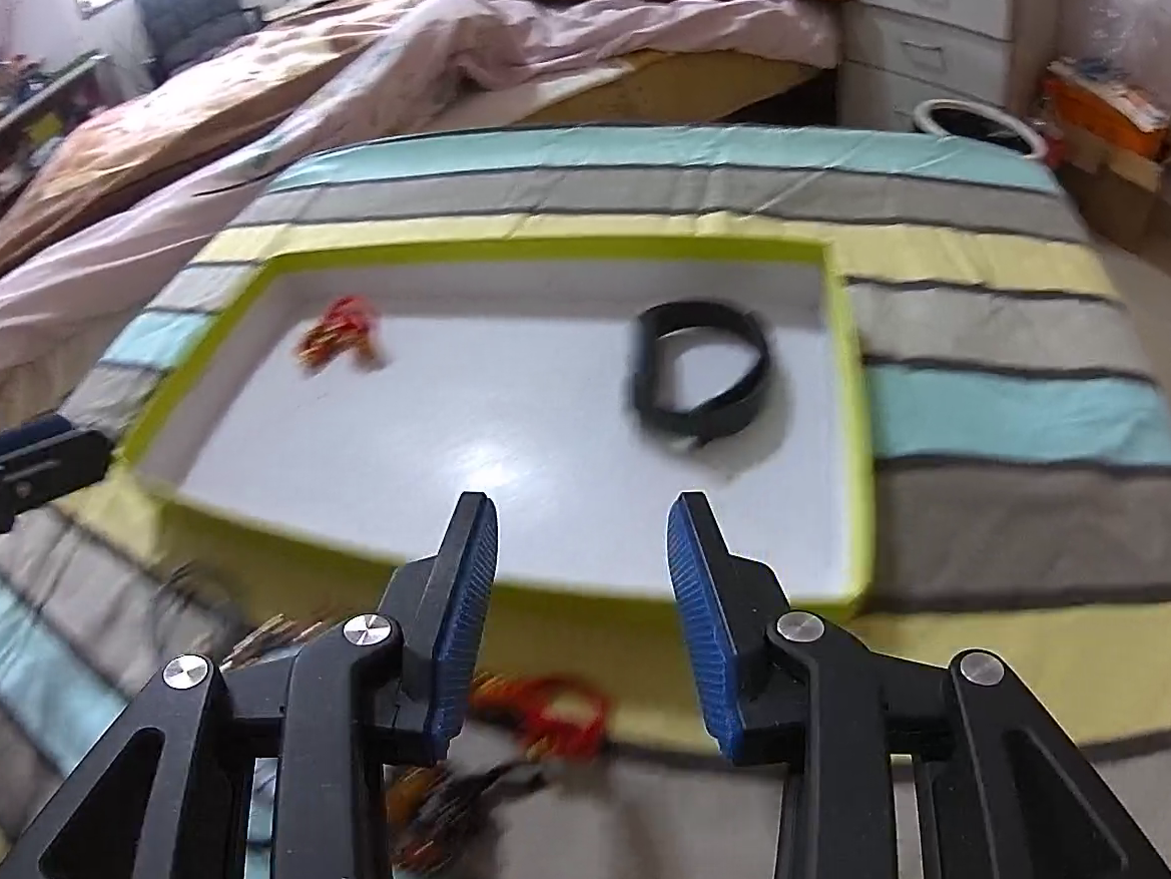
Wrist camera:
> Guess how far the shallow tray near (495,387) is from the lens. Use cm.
It's roughly 24.5 cm from the lens.
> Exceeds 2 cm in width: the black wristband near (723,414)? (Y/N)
Y
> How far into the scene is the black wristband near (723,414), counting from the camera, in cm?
Depth: 19.9 cm.
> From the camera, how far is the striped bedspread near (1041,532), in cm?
It's roughly 15.3 cm from the lens.
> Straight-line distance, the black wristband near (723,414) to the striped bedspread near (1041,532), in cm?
approx 11.9 cm
